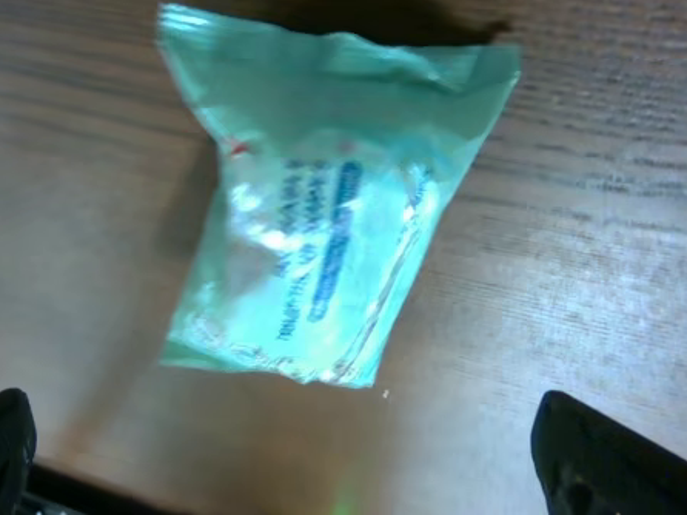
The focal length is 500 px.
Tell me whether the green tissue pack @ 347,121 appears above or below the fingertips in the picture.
above
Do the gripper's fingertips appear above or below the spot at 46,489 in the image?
above
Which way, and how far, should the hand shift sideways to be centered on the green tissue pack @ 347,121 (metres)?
right: 0.016 metres
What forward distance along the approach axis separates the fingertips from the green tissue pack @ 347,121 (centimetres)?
4.2 centimetres
